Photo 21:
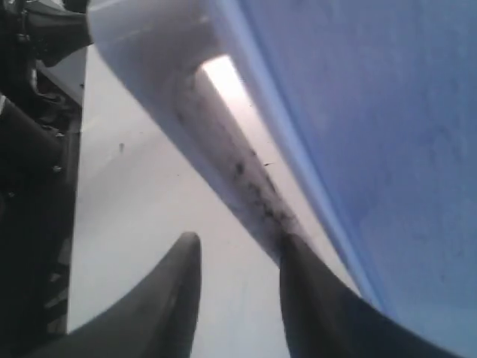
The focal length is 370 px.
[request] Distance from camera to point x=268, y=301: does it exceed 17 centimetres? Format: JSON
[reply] {"result": true}
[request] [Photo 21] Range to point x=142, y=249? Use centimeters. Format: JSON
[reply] {"result_cm": 34.2}
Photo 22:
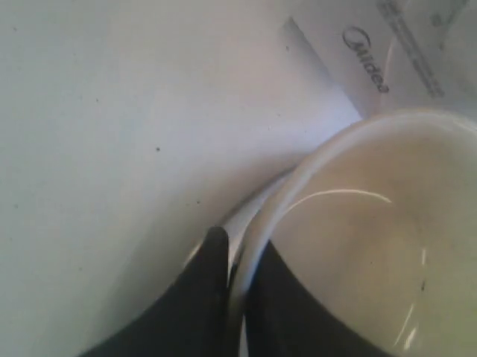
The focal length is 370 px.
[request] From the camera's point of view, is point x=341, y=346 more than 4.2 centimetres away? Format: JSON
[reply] {"result": true}
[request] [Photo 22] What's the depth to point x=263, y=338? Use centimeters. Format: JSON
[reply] {"result_cm": 7.3}
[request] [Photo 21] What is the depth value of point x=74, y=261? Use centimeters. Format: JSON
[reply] {"result_cm": 37.3}
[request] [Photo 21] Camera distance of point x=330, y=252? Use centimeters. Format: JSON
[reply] {"result_cm": 26.3}
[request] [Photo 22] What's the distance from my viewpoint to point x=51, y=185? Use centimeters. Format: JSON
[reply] {"result_cm": 14.2}
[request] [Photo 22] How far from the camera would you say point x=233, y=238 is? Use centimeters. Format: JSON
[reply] {"result_cm": 17.7}
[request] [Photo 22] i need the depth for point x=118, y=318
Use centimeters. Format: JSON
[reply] {"result_cm": 15.6}
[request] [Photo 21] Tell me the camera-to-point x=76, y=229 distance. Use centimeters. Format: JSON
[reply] {"result_cm": 40.0}
